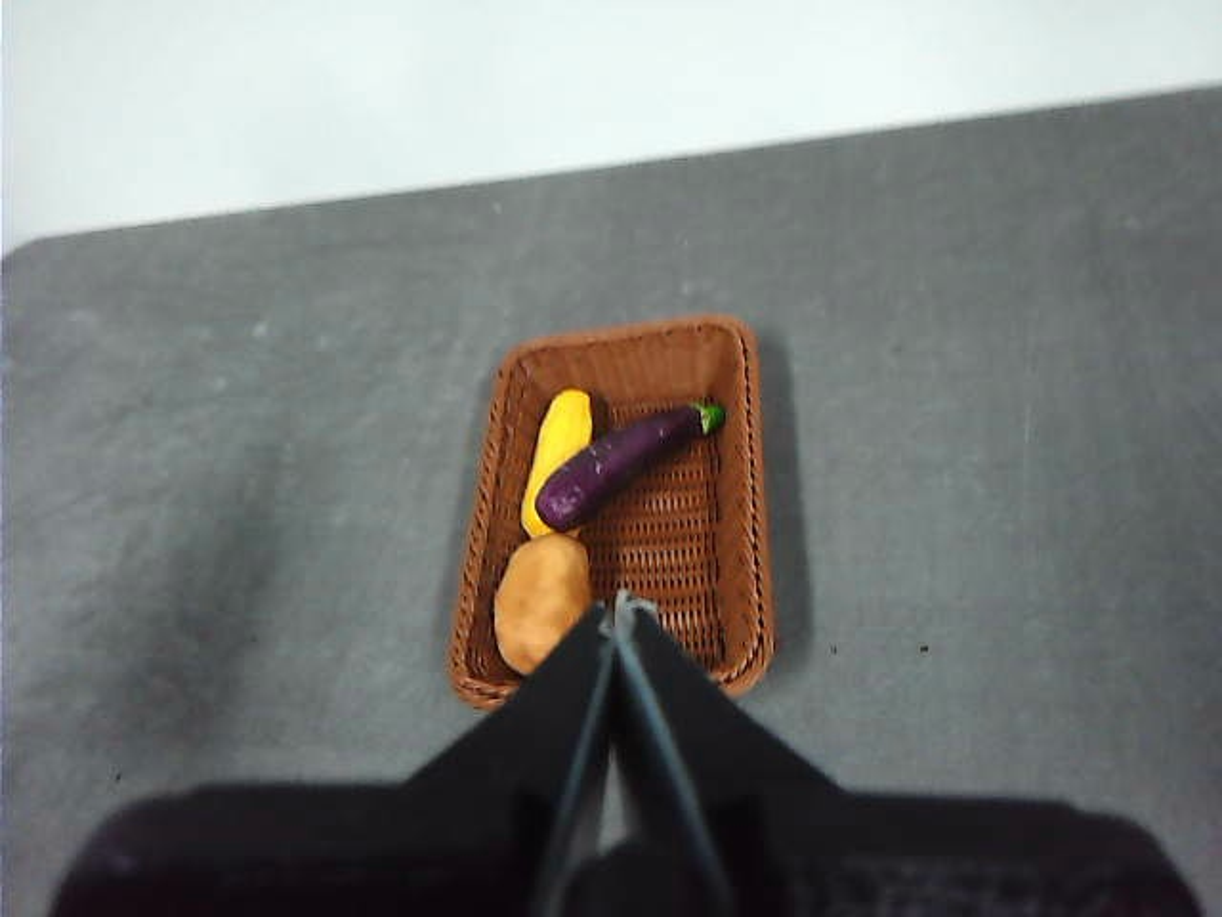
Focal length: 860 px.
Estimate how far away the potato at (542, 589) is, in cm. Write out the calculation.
Actual size: about 7.8 cm
Edge pixels: (496, 642), (582, 545)
Apparent size = sqrt((582 - 496)^2 + (642 - 545)^2) = 130 px
Depth = focal length * actual size / apparent size = 860 * 7.8 / 130 = 51.6 cm
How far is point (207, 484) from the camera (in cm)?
71.5
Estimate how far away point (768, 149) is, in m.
0.82
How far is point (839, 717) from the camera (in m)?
0.51
